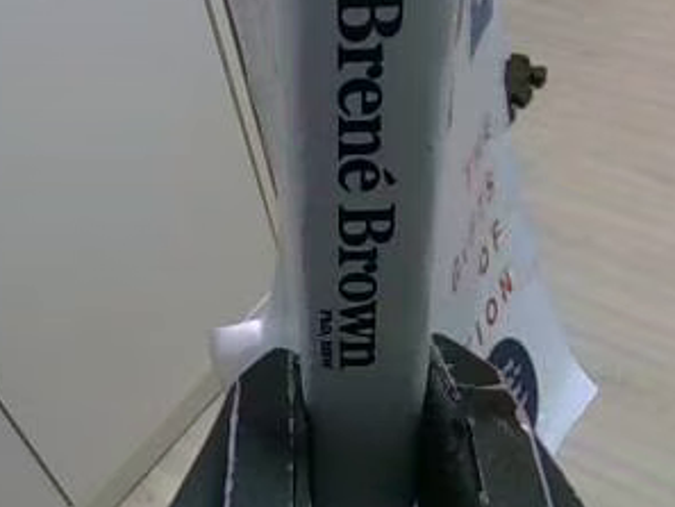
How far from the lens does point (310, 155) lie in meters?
0.069

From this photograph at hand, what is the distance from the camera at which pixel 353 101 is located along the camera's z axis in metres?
0.067

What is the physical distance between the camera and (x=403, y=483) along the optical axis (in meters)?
0.094

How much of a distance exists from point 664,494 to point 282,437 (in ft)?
2.945

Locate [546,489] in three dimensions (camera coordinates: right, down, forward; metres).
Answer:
(0.017, 0.020, 0.078)

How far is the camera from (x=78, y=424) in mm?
900

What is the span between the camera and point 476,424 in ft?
0.276

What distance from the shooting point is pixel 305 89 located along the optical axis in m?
0.066

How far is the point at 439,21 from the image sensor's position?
0.210 feet

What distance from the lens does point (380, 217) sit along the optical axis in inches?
2.88

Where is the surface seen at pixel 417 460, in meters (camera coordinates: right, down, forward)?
(0.008, 0.021, 0.093)

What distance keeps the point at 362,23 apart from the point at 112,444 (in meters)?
0.943

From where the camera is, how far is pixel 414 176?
71 mm

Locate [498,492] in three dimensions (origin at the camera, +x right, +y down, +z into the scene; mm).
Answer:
(13, 20, 77)
